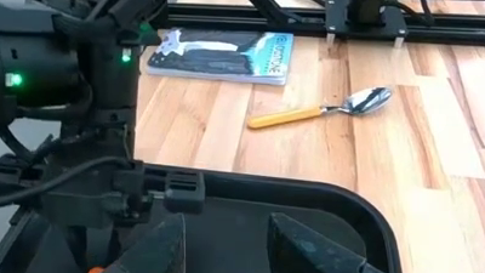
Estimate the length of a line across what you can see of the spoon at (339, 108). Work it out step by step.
Physical span ≈ 18.1 cm
Opposite edges: (258, 128), (390, 96)
Apparent span = sqrt((390 - 258)^2 + (128 - 96)^2) = 136 px
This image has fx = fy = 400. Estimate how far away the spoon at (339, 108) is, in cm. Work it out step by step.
Depth = focal length * physical span / apparent span = 400 * 18.1 / 136 = 53.2 cm
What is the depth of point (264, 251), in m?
0.374
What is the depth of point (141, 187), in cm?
29.7
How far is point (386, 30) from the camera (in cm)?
63.3
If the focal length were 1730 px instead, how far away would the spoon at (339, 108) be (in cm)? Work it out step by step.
Depth = focal length * physical span / apparent span = 1730 * 18.1 / 136 = 230.2 cm
